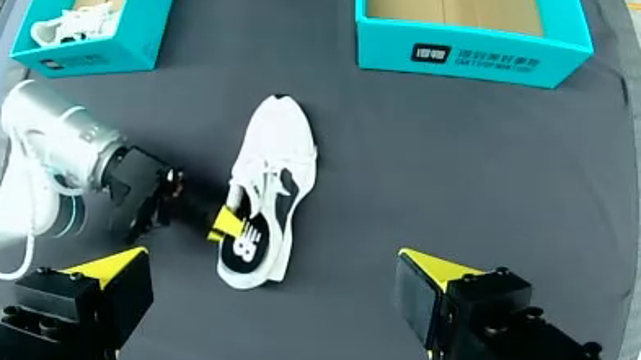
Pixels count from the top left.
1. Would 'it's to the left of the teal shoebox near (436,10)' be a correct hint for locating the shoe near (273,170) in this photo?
yes
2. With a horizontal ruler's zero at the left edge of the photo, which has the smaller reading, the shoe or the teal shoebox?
the shoe
